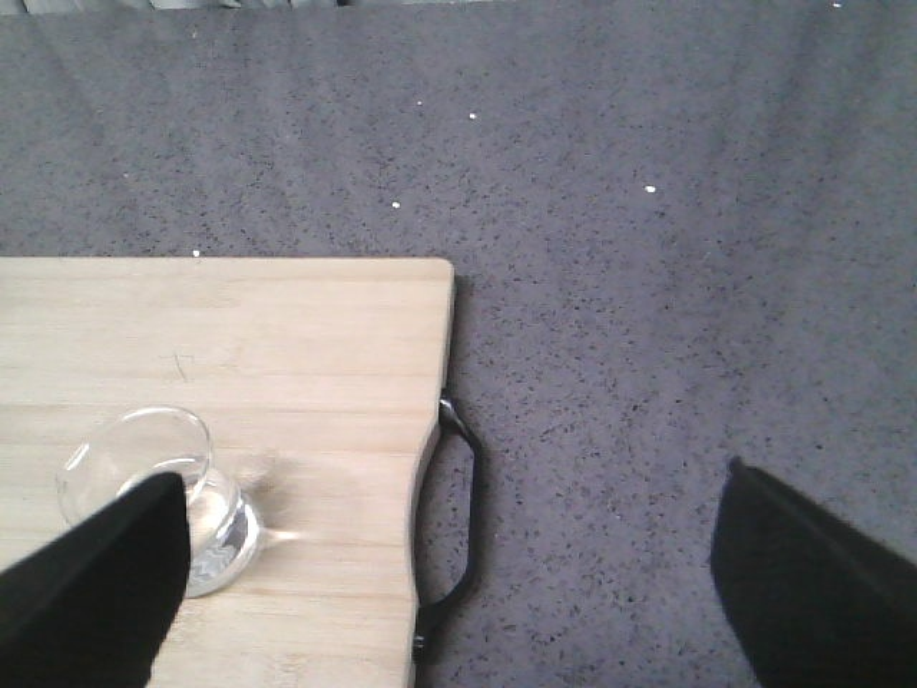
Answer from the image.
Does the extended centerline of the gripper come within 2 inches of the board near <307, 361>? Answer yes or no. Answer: no
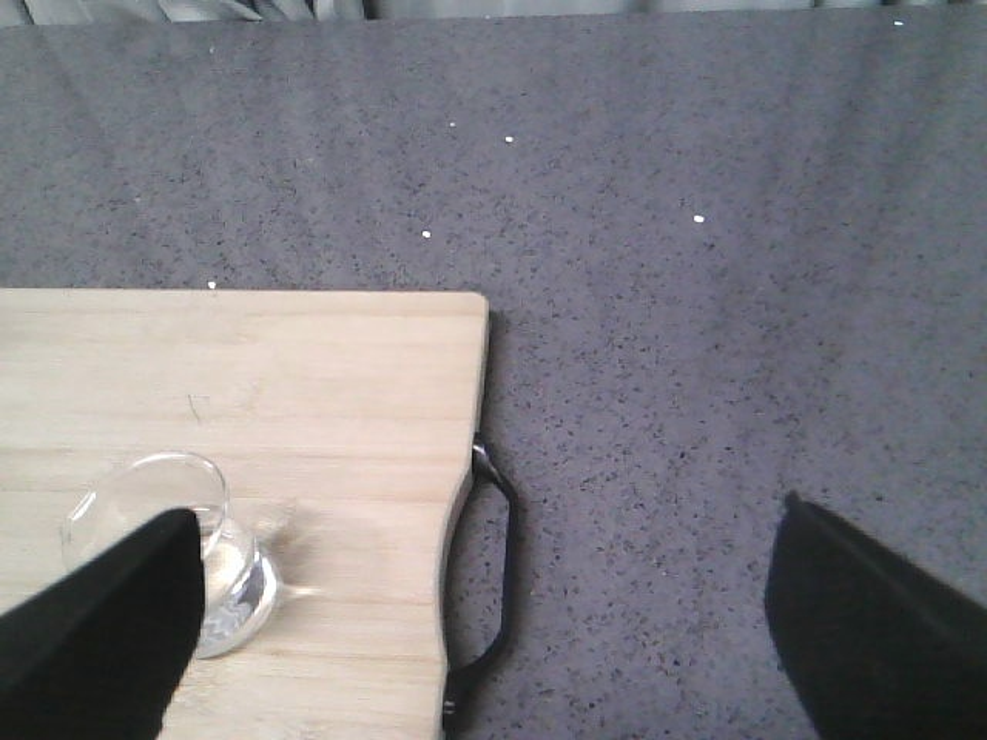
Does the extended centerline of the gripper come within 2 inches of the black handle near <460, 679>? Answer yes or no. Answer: no
